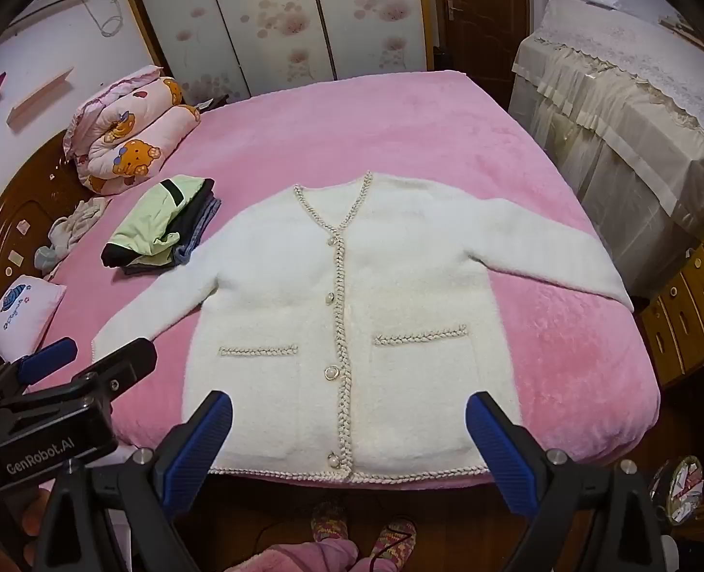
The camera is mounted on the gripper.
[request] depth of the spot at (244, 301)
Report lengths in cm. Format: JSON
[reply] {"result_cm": 52.6}
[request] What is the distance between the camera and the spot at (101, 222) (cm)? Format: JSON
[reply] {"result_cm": 96.6}
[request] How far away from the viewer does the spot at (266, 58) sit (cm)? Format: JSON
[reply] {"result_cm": 172.2}
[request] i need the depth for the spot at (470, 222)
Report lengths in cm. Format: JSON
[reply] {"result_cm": 54.5}
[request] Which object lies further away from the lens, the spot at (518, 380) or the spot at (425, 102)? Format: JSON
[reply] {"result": "spot at (425, 102)"}
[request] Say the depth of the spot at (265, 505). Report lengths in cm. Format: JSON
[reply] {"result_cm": 75.6}
